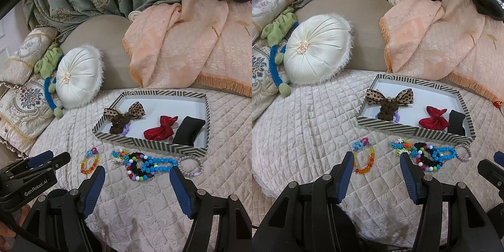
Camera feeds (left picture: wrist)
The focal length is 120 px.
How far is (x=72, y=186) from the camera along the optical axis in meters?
0.285

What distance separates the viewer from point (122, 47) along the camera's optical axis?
1.686 ft

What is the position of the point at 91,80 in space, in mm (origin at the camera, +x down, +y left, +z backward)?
(-229, 173, -555)

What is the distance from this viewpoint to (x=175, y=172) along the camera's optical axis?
0.095 m

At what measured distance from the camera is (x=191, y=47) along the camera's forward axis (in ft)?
1.084

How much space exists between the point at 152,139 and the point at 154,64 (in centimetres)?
33.8

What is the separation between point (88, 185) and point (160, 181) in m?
0.185

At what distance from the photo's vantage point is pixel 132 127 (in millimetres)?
372

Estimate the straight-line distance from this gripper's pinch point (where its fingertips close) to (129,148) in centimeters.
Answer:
19.3

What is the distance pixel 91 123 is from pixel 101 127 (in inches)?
3.57

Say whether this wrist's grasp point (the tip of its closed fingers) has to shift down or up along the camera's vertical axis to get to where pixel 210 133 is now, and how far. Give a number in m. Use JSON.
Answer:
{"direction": "up", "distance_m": 0.034}

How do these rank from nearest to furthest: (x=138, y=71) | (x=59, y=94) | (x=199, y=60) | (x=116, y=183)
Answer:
1. (x=116, y=183)
2. (x=199, y=60)
3. (x=138, y=71)
4. (x=59, y=94)

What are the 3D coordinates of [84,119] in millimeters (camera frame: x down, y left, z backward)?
(-31, 187, -520)

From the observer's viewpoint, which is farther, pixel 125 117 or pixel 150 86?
pixel 150 86

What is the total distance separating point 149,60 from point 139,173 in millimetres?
438

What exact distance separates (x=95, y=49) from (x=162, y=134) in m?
0.586

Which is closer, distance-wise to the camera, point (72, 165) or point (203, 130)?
point (203, 130)

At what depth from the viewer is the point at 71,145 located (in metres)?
0.413

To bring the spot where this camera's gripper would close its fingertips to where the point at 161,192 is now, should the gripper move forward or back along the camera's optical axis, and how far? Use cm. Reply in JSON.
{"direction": "forward", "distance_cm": 7.8}

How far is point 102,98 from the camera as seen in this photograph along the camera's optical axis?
621mm

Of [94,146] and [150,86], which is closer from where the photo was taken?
[94,146]

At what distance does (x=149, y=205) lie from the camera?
19.1 centimetres

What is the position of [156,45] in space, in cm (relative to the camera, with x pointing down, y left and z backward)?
(-33.3, -11.5, -40.0)

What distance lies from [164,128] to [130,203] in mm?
198

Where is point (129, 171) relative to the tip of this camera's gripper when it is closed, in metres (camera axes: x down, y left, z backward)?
(0.052, 0.003, -0.129)

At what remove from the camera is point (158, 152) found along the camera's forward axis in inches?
10.96

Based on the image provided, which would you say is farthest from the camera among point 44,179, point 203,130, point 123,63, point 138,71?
point 123,63
